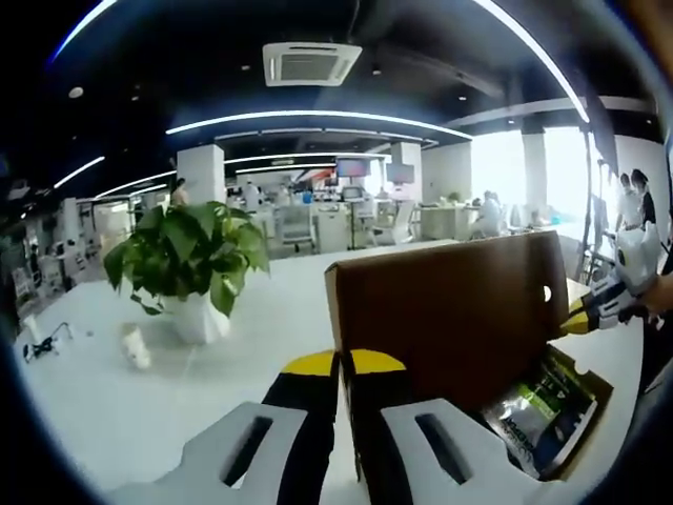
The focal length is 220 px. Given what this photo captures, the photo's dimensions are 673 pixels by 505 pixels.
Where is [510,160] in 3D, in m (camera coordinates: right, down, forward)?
(3.808, -2.073, 3.730)

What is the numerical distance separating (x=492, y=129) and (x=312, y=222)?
4807 mm

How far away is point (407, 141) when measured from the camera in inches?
226.99

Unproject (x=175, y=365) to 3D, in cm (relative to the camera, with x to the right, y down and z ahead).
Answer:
(-33.2, 22.5, 29.5)

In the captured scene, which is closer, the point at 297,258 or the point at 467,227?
the point at 297,258

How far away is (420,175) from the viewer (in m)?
6.164

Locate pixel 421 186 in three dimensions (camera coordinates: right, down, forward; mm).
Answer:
(2326, -1947, 6291)

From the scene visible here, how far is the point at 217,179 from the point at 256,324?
536.0 centimetres

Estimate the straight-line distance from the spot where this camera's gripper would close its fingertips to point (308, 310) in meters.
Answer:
0.433

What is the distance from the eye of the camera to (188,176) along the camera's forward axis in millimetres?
4078

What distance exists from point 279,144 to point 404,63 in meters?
4.302

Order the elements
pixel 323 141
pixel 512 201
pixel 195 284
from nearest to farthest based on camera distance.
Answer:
pixel 195 284
pixel 512 201
pixel 323 141

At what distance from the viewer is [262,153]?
5543 mm

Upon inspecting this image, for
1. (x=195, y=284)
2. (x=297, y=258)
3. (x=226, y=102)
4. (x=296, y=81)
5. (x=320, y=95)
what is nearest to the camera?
(x=195, y=284)

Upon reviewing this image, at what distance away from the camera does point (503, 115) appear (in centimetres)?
307.5

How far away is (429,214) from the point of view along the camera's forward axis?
4.149 m

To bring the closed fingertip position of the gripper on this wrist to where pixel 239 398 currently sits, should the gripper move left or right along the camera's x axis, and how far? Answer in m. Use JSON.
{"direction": "left", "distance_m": 0.161}

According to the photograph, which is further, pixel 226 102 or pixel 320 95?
pixel 320 95

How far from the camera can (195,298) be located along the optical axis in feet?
1.111

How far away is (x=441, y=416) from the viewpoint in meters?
0.051

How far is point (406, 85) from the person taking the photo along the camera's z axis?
9.140 feet

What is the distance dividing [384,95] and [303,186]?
3396 mm

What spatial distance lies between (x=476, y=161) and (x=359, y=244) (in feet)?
12.753

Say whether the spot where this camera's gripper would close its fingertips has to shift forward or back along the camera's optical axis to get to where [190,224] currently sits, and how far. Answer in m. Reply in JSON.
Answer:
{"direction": "forward", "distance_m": 0.161}

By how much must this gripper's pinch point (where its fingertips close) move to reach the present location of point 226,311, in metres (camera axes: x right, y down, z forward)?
(-0.187, 0.048, 0.188)

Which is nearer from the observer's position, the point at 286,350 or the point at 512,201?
the point at 286,350

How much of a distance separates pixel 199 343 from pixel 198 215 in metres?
0.282
